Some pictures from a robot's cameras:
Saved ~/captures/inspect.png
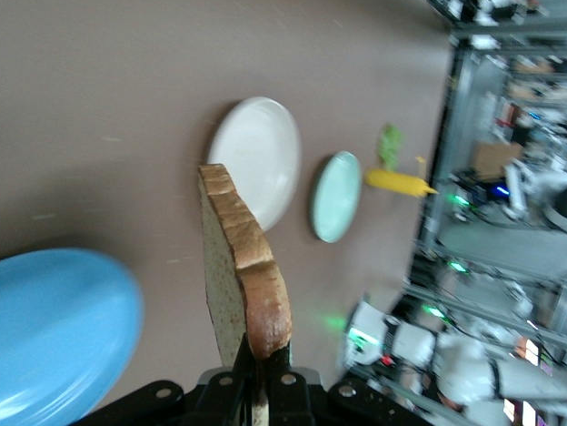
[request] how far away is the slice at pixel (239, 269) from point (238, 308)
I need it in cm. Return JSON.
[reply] {"result_cm": 1.5}
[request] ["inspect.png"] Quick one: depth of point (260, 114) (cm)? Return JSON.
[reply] {"result_cm": 50.7}
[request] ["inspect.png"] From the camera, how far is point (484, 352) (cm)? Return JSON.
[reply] {"result_cm": 105.0}
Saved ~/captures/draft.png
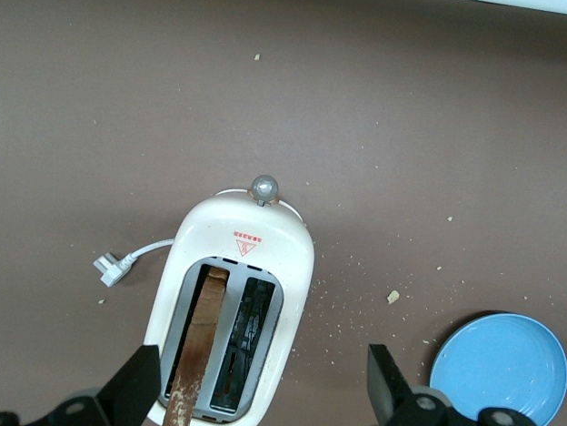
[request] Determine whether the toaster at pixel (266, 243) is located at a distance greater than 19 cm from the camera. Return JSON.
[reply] {"result": true}
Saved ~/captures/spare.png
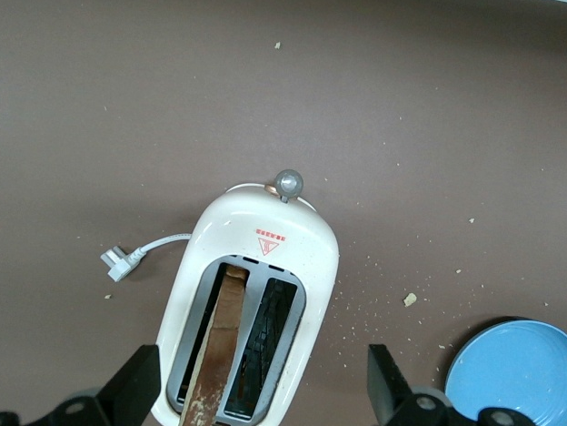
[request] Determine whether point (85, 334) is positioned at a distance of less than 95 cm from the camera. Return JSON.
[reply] {"result": true}
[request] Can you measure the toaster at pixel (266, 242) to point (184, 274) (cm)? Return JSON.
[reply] {"result_cm": 7.1}
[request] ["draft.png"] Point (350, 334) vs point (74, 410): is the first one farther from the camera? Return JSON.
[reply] {"result": true}
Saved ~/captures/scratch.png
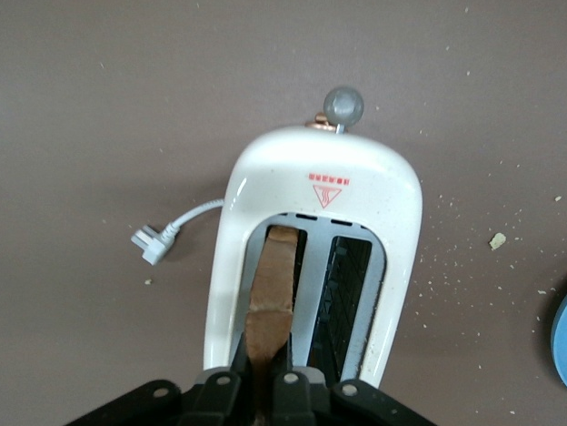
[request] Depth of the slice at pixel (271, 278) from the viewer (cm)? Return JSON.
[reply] {"result_cm": 16.7}
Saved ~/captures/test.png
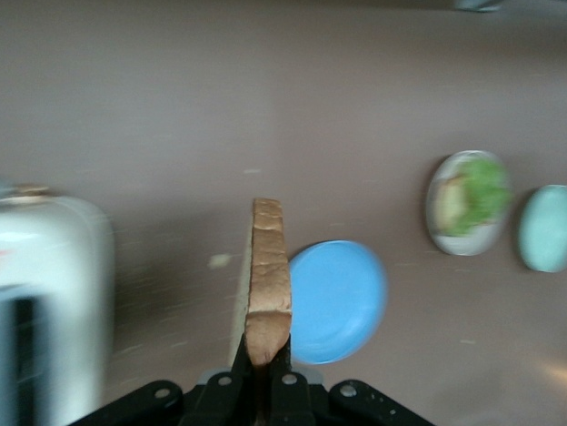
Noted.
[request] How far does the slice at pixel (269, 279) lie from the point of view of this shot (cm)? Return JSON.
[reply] {"result_cm": 16.3}
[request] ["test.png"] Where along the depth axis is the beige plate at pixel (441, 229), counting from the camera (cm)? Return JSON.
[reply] {"result_cm": 63.3}
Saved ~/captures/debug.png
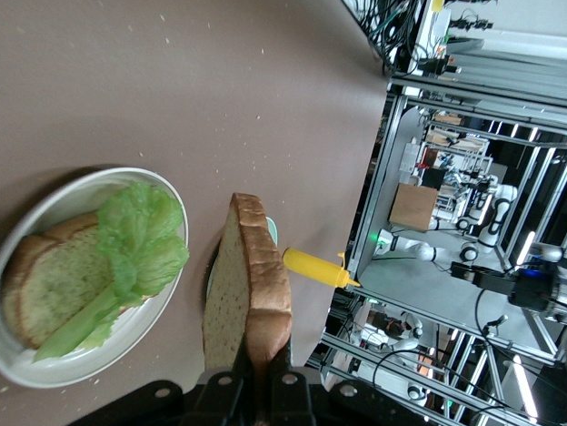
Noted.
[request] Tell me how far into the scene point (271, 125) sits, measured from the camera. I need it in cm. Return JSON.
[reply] {"result_cm": 57.4}
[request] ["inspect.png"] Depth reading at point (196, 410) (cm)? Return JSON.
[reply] {"result_cm": 9.5}
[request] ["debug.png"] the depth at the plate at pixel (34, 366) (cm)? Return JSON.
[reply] {"result_cm": 27.7}
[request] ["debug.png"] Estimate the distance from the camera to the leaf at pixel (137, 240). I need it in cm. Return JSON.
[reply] {"result_cm": 33.4}
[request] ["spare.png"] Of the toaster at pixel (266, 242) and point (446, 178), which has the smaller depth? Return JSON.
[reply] {"result": "toaster at pixel (266, 242)"}
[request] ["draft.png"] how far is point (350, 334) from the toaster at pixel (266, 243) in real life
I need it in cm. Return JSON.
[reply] {"result_cm": 25.4}
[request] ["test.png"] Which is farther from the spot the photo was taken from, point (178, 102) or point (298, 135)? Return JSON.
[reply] {"result": "point (298, 135)"}
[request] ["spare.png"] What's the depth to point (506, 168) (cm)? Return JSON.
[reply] {"result_cm": 44.8}
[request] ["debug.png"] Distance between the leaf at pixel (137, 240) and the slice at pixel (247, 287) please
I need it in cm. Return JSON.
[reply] {"result_cm": 21.8}
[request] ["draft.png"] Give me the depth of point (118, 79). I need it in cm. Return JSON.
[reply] {"result_cm": 43.3}
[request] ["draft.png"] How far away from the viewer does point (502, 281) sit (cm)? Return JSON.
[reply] {"result_cm": 48.4}
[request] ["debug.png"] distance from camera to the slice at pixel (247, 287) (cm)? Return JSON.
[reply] {"result_cm": 15.3}
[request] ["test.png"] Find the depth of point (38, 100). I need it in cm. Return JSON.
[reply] {"result_cm": 37.9}
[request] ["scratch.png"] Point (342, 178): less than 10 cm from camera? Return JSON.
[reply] {"result": false}
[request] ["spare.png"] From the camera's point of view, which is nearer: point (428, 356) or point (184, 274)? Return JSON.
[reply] {"result": "point (184, 274)"}
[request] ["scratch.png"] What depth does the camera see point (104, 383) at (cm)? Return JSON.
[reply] {"result_cm": 42.9}
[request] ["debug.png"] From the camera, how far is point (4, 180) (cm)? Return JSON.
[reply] {"result_cm": 23.9}
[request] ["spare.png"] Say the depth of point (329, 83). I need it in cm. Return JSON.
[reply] {"result_cm": 42.6}
